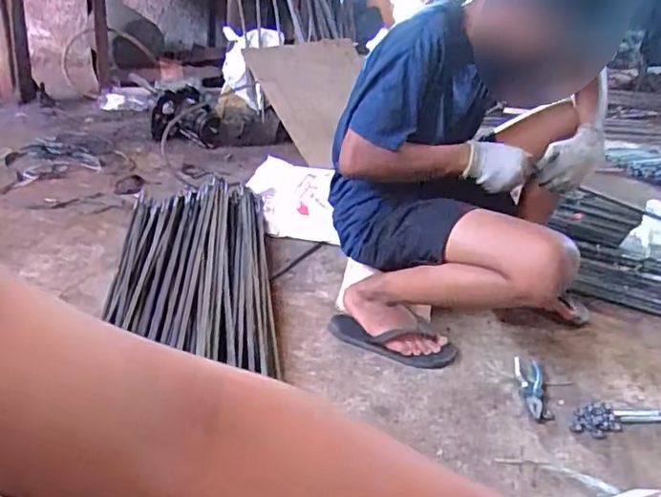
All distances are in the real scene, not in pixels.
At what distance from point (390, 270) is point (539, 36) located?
1.768 feet

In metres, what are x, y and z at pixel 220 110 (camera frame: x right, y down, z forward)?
(-0.479, -0.599, 2.548)

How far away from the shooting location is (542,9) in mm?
1084

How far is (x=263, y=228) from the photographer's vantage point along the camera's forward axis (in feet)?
5.420

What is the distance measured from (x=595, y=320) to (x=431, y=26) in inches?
32.67

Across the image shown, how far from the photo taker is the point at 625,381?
1216mm

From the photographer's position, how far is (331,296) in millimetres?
1424

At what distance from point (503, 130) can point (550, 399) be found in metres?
0.603

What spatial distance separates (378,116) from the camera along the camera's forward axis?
1.108m

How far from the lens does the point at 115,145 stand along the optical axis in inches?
85.47

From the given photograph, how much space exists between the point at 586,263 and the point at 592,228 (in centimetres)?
34.3

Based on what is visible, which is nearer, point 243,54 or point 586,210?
point 586,210

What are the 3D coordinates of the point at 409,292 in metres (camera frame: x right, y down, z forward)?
(0.152, 0.086, 1.135)

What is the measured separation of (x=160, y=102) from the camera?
2.428m

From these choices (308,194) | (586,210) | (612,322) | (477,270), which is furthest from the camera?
(586,210)

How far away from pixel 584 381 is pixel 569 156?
0.461 m

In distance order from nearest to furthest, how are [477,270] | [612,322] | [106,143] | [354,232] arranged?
[477,270]
[354,232]
[612,322]
[106,143]

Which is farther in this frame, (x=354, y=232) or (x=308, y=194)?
(x=308, y=194)

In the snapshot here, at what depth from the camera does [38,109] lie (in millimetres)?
2393

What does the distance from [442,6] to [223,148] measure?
136.8cm

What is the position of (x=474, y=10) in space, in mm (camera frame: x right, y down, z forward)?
(262, -434, 1068)

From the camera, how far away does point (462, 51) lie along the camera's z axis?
114.8cm

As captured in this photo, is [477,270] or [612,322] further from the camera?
[612,322]
